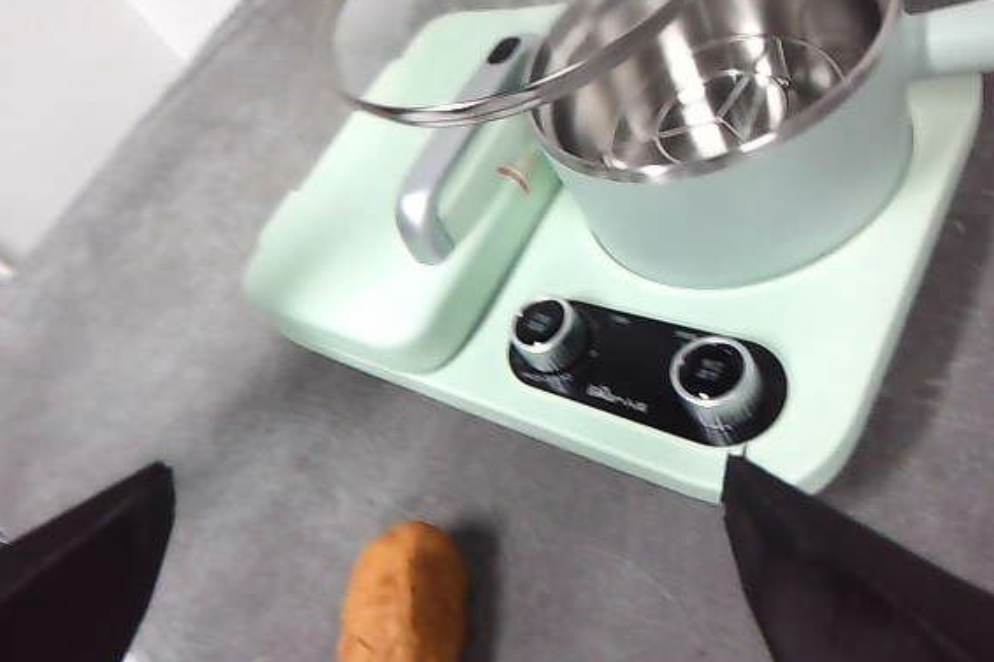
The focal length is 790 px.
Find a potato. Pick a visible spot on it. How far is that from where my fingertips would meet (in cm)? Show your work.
Where the fingertips would meet: at (454, 486), depth ≈ 12.3 cm
Potato: at (401, 641), depth ≈ 35.0 cm
Ahead = object depth - fingertip depth = 35.0 - 12.3 = 22.7 cm
Right of the fingertips ≈ -2.2 cm
Down from the fingertips ≈ 12.3 cm
Straight-line distance = sqrt(ahead^2 + right^2 + down^2) = sqrt(22.7^2 + (-2.2)^2 + 12.3^2) = 25.9 cm
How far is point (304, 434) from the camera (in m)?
0.513
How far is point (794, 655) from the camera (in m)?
0.102
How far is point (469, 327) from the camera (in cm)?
41.2
